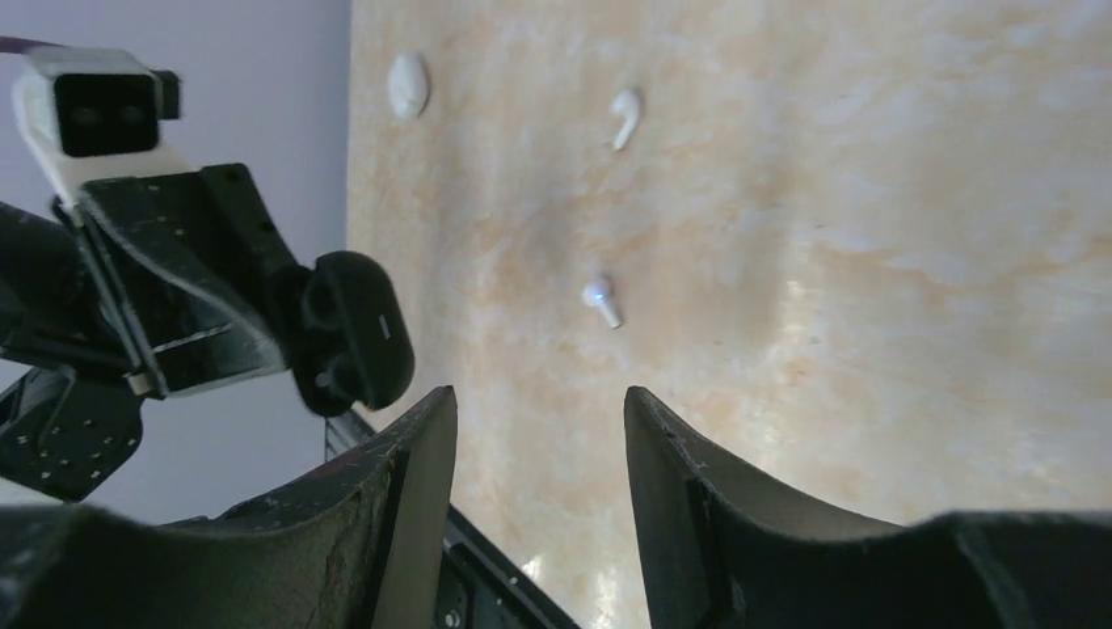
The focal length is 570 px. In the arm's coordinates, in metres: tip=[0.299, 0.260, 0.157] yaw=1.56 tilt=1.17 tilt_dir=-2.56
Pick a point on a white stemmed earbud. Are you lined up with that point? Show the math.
White stemmed earbud: pixel (627, 101)
Going straight down, the gripper lands at: (814, 368)
Error right in the image ≈ -0.092 m
Error up in the image ≈ 0.136 m
Image right, in the arm's axes = (cos(yaw), sin(yaw)) = (cos(1.56), sin(1.56)) = (0.011, 1.000)
Image up, in the arm's axes = (-sin(yaw), cos(yaw)) = (-1.000, 0.011)
Move = error right × image right + error up × image up = -0.092 × (0.011, 1.000) + 0.136 × (-1.000, 0.011) = (-0.137, -0.091) m
New position = tip + move = (0.299, 0.260) + (-0.137, -0.091) = (0.162, 0.169) m
Distance to move = √((-0.137)² + (-0.091)²) = 0.164 m
Lined up (within 0.02 m)? 0.164 ≥ 0.02, so no
